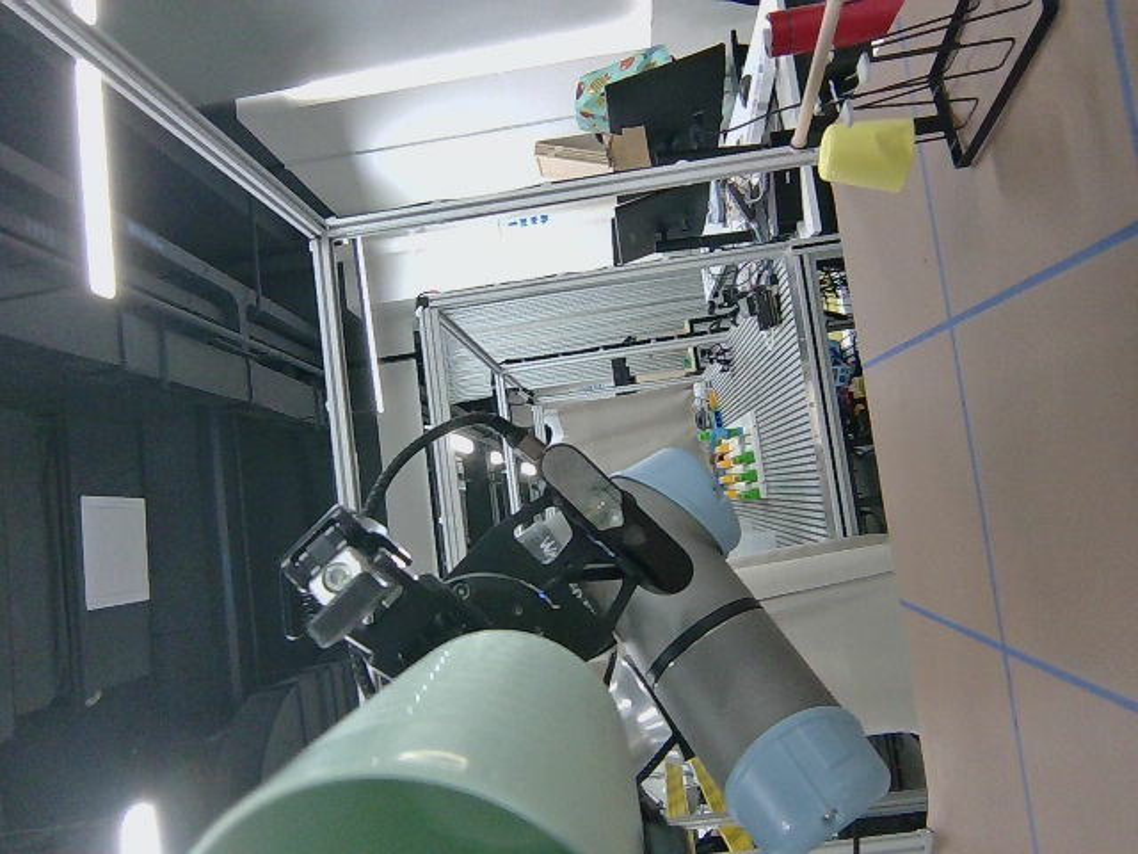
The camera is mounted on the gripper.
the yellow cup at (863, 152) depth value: 33.6 in.
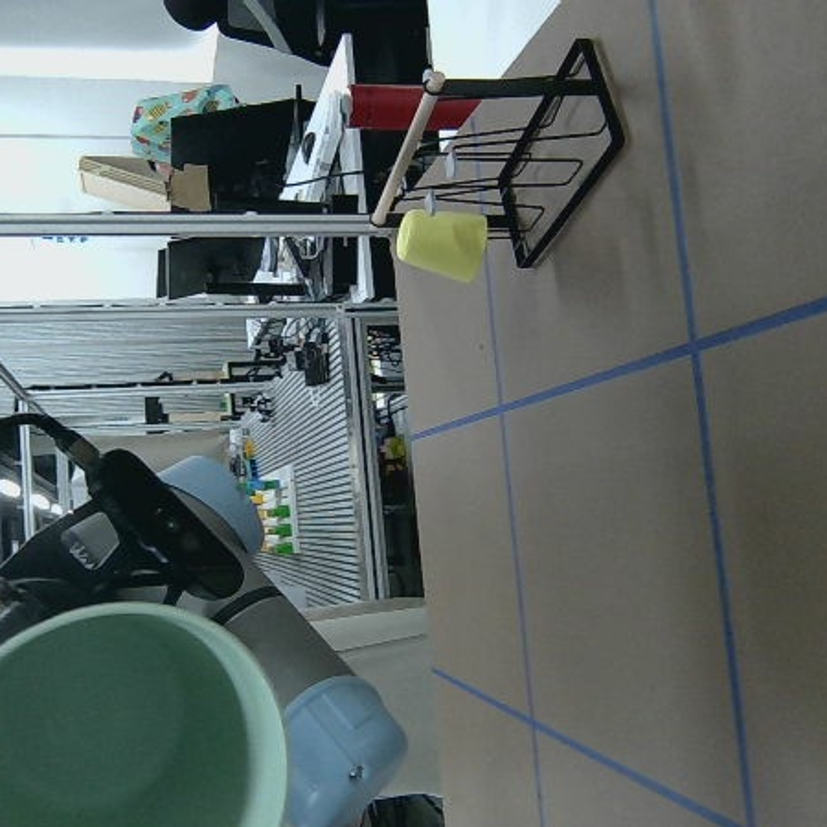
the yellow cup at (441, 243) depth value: 36.0 in.
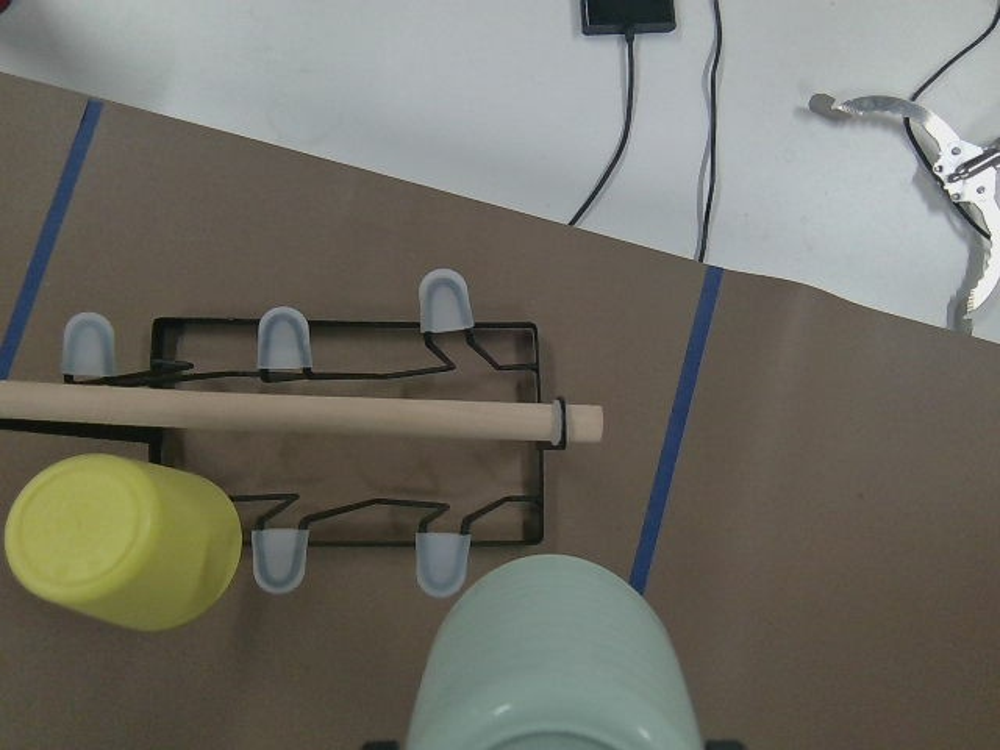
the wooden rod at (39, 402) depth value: 10.4 in.
